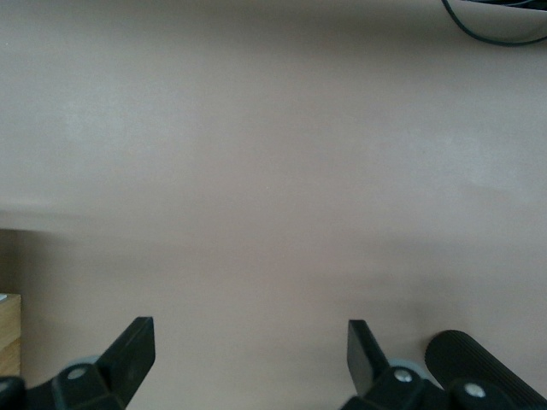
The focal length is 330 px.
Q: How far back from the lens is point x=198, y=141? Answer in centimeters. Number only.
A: 53.3
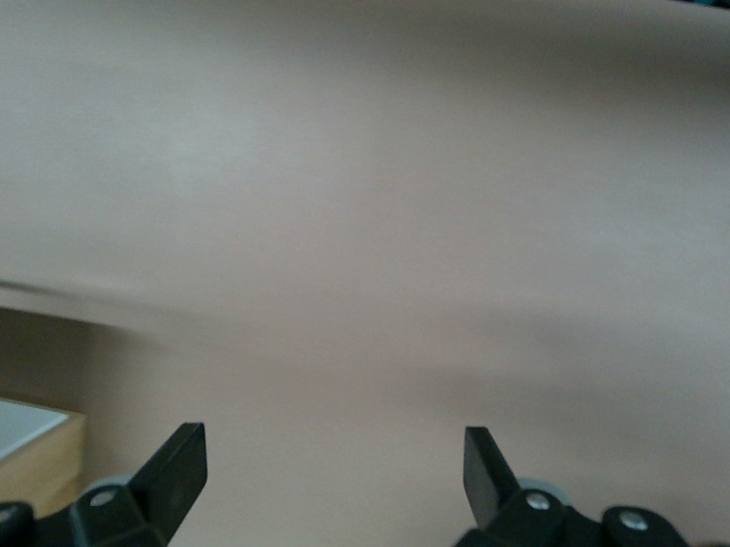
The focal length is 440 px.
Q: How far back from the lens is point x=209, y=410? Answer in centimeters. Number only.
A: 50.2
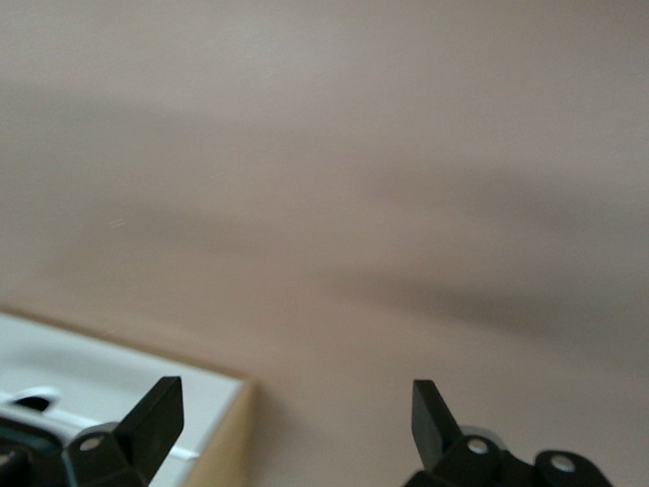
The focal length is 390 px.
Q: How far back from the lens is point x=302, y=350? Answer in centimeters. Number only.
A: 40.5
